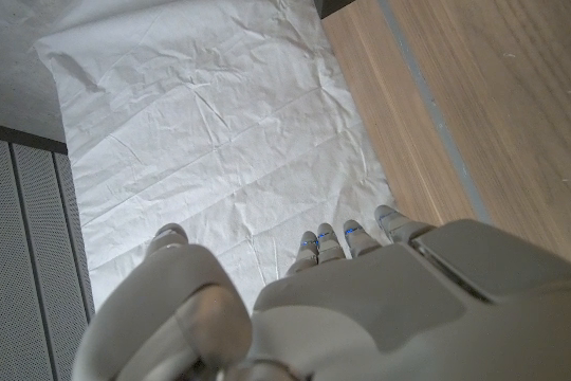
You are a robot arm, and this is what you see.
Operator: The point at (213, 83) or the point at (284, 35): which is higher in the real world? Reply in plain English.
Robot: The point at (213, 83) is higher.
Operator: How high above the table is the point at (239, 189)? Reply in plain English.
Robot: It's 0.318 meters up.
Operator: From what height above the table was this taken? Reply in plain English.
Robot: It's 0.146 meters up.
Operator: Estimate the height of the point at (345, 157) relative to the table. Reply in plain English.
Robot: Its height is 0.062 meters.
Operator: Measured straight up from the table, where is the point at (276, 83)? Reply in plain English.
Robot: It's 0.148 meters up.
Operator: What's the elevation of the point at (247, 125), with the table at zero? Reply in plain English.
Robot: Its height is 0.249 meters.
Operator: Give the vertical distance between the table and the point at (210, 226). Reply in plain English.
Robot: Its height is 0.419 meters.
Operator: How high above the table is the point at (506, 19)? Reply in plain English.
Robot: Its height is 0.000 meters.
